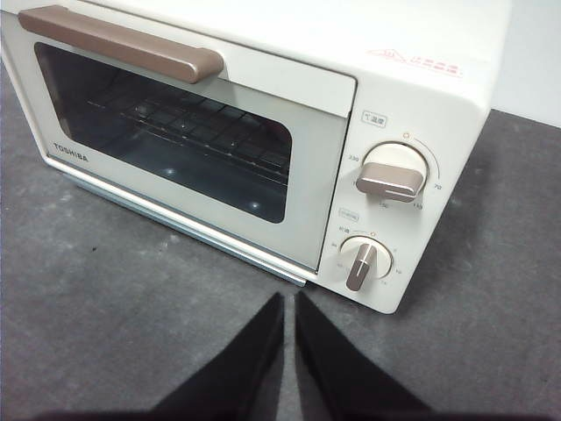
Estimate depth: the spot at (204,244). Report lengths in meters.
0.374 m.

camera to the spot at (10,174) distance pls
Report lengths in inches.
16.6 in.

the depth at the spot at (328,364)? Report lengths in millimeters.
79 mm.

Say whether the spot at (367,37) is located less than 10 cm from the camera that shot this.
No.

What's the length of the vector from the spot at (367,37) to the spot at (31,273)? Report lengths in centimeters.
32.1 cm.

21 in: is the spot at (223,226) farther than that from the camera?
No.

